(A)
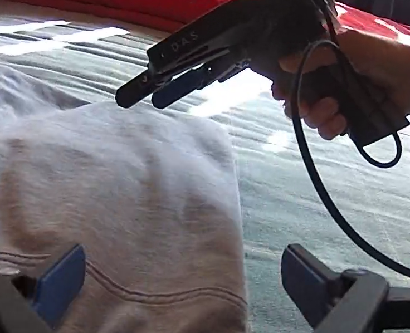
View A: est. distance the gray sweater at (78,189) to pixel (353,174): 351 mm
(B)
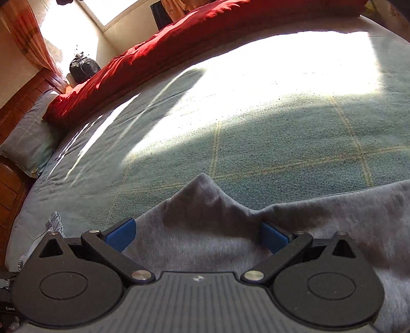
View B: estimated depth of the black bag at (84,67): 1369 mm
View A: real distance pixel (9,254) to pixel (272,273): 184 mm
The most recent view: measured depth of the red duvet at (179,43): 538 mm
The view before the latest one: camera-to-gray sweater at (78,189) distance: 257 mm
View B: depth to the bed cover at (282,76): 258 mm
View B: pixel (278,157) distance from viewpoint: 177 mm
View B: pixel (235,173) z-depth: 192 mm
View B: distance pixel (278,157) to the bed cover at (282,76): 175 mm
